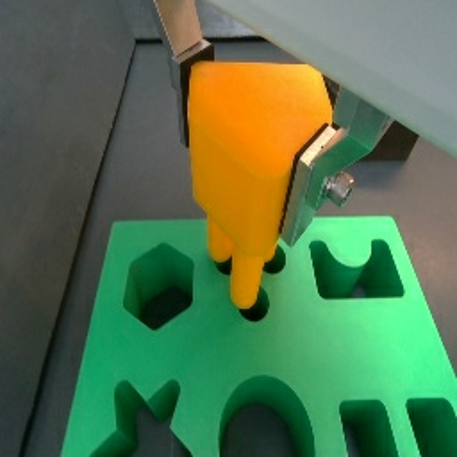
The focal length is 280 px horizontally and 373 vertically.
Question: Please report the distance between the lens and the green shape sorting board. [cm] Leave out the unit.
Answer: 17.8

